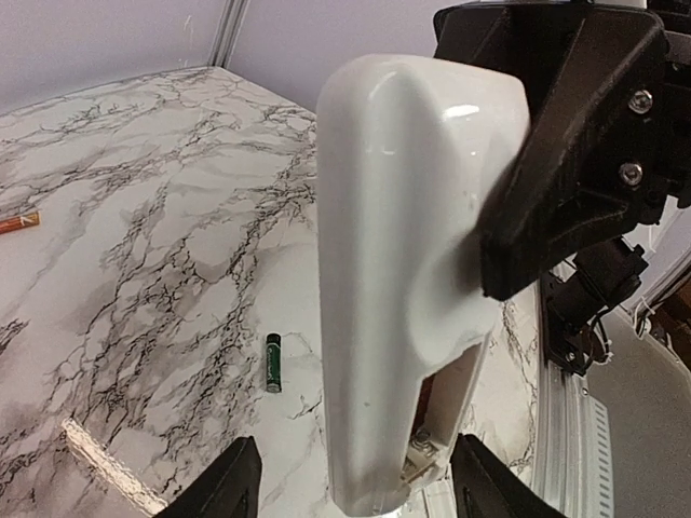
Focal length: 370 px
Measured point to point, the table seen at x=130, y=162 and the slim dark battery seen at x=273, y=362 are 0.267 m apart.
The camera's distance to the slim dark battery seen at x=273, y=362 comes out to 0.238 m.
For the table seen at x=130, y=162 versus the remote control seen at x=400, y=248, closer to the camera is the remote control.
Judging by eye, point x=154, y=214 is 0.292 m from the camera.
The distance of point x=601, y=453 from the remote control seen at x=400, y=248 is about 0.408 m.
Point x=601, y=453 appears at a camera distance of 0.294 m.
